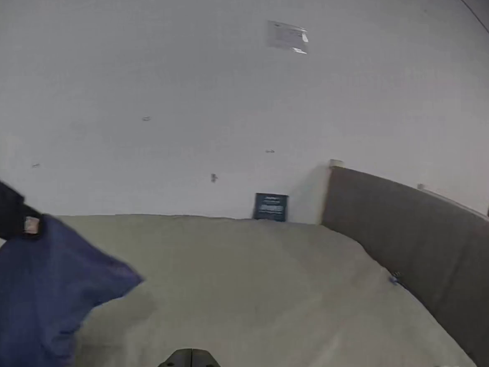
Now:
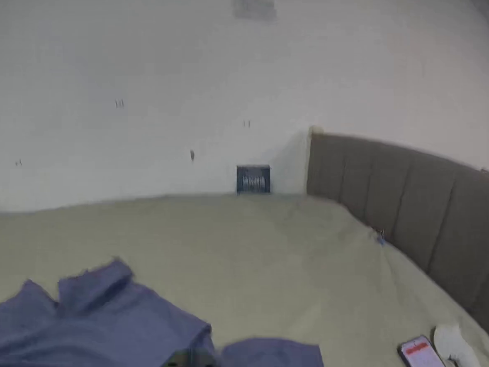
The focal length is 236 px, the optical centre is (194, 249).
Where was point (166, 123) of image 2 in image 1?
[190, 144]
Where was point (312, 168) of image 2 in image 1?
[328, 201]
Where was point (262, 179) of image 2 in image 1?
[279, 208]
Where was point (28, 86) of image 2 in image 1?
[53, 90]
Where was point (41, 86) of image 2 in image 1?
[66, 91]
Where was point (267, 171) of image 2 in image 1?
[285, 200]
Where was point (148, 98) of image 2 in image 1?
[174, 117]
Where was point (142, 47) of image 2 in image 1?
[172, 64]
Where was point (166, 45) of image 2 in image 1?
[196, 64]
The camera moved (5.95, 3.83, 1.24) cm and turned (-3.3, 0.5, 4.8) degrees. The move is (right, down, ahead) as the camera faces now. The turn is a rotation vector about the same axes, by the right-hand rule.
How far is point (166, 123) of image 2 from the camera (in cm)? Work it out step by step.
Match in image 1: (190, 144)
Lens distortion: too large to triangulate
Depth by eye ≈ 101.5 cm
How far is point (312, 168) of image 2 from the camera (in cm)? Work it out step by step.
Match in image 1: (328, 201)
Lens distortion: too large to triangulate
Depth by eye ≈ 100.3 cm
